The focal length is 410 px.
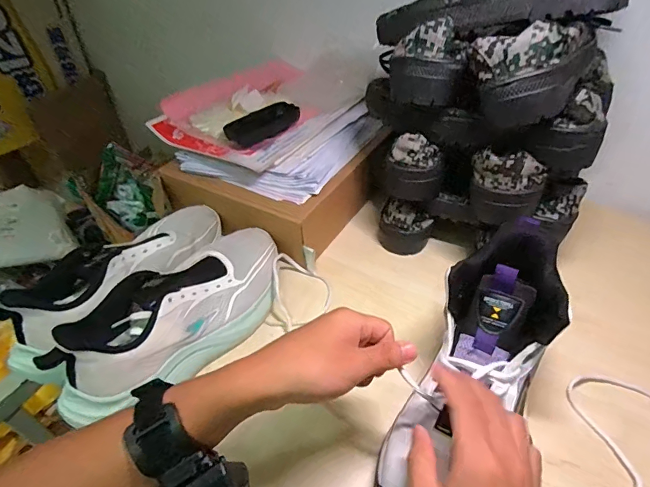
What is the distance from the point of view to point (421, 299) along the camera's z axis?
519 mm

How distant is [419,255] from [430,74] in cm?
24.9

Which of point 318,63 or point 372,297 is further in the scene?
point 318,63

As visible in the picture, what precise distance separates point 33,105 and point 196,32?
1.619 feet

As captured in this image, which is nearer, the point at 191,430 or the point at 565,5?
the point at 191,430

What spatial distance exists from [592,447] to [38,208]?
3.749 ft

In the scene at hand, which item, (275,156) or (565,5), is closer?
(565,5)

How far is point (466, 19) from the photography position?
1.331ft

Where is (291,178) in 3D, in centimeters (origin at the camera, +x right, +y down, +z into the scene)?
(-4.4, -8.6, 54.0)

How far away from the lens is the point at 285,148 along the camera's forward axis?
0.568m

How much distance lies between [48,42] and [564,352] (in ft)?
4.272

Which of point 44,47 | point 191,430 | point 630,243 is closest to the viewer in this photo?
point 191,430

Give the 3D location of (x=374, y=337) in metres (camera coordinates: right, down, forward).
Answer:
(0.041, 0.076, 0.330)

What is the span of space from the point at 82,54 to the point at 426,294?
114.6cm

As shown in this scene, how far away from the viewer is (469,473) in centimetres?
24.4

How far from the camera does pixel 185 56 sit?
4.156 feet

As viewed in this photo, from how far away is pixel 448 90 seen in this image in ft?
1.387

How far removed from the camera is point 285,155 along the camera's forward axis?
1.823 feet

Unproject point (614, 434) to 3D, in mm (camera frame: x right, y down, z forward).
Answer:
(268, 176, 377)

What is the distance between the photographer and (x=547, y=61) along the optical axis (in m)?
0.347

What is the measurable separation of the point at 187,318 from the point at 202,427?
0.162 m

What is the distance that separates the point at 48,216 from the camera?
0.981 m

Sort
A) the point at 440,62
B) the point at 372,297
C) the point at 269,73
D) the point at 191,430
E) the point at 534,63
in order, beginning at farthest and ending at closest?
the point at 269,73 → the point at 372,297 → the point at 440,62 → the point at 534,63 → the point at 191,430
